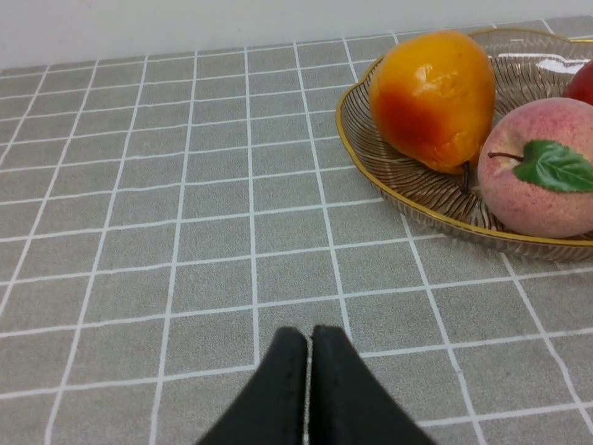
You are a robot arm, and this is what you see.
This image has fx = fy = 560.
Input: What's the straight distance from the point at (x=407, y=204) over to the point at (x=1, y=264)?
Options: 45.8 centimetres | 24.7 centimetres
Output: 24.7 centimetres
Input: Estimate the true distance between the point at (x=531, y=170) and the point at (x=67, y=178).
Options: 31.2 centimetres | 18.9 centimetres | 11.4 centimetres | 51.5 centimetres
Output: 31.2 centimetres
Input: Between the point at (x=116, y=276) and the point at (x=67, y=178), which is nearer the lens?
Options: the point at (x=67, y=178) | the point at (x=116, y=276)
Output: the point at (x=116, y=276)
